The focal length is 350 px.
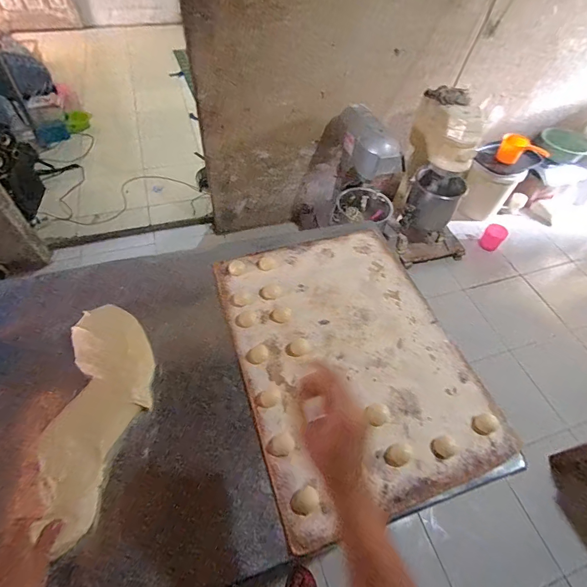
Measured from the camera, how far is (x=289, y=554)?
49.5 cm

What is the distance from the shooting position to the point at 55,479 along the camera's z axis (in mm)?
519

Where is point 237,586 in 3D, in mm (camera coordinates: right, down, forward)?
(-76, 396, 478)

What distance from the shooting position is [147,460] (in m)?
0.57

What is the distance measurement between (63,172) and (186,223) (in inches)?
37.10

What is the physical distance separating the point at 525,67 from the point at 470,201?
745mm

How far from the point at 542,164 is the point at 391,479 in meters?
2.34

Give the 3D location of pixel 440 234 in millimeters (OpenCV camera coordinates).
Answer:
(843, -340, 2027)

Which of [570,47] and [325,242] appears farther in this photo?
[570,47]

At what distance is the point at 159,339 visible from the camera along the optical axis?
0.68 meters

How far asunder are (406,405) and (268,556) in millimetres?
321

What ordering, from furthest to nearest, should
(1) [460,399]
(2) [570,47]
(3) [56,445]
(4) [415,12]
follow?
(2) [570,47] > (4) [415,12] > (1) [460,399] > (3) [56,445]

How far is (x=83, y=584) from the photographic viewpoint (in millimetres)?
456

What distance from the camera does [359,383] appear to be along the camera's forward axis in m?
0.65

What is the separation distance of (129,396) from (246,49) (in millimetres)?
1510

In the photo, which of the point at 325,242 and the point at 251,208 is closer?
the point at 325,242

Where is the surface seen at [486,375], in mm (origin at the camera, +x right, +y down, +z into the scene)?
(984, 416, 1803)

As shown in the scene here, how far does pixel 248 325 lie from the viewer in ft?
2.35

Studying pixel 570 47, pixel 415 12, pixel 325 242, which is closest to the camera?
pixel 325 242

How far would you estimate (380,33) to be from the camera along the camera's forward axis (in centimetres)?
166.3

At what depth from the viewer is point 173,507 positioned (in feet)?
1.75

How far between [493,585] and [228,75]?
2.36 metres

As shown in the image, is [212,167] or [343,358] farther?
[212,167]
